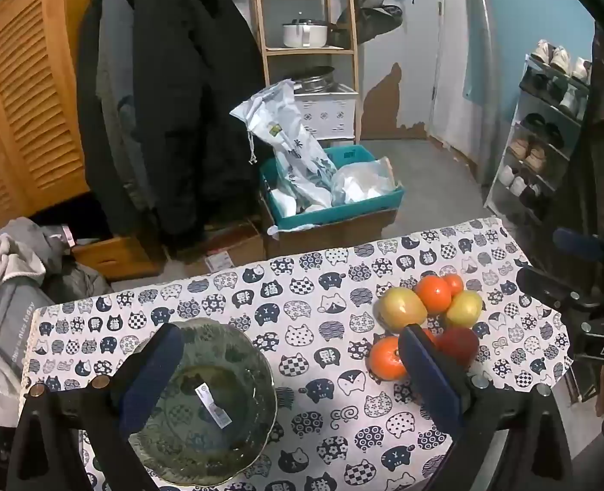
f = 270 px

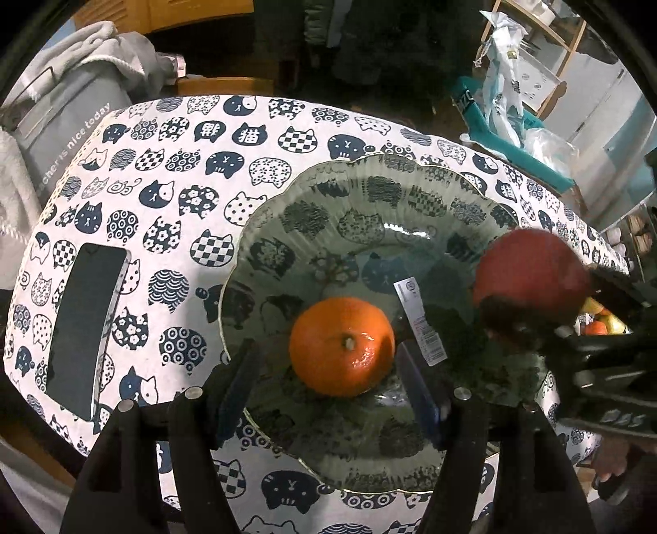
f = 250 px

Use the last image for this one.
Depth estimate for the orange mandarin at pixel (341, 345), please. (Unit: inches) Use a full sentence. The orange mandarin at pixel (341, 345) has a depth from the camera of 5.0 inches.
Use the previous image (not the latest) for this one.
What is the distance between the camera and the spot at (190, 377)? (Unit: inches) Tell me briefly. The depth of the spot at (190, 377) is 13.4 inches.
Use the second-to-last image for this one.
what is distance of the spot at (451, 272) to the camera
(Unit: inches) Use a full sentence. The distance between the lens and the spot at (451, 272) is 18.5 inches.
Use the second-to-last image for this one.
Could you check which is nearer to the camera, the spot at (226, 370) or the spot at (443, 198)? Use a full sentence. Between the spot at (226, 370) and the spot at (443, 198), the lens is nearest to the spot at (226, 370).
